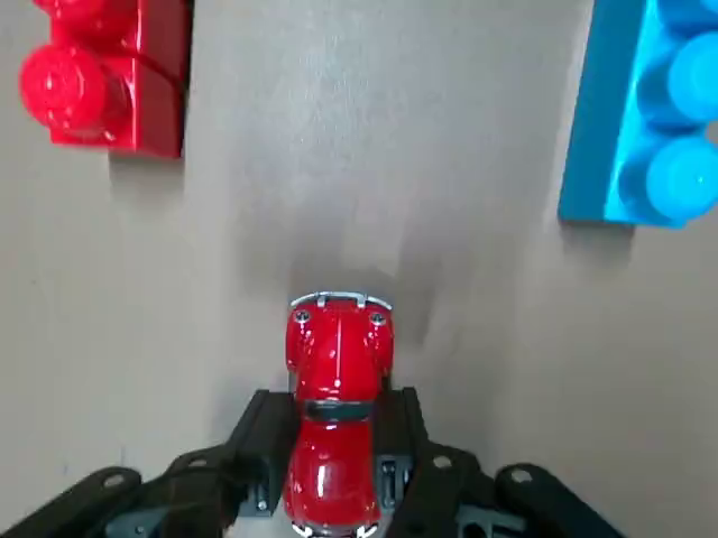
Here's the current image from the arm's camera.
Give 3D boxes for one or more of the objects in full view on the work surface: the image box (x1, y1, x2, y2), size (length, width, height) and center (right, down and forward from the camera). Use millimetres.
red toy brick: [20, 45, 184, 158]; [30, 29, 56]; [-87, -58, 157] mm

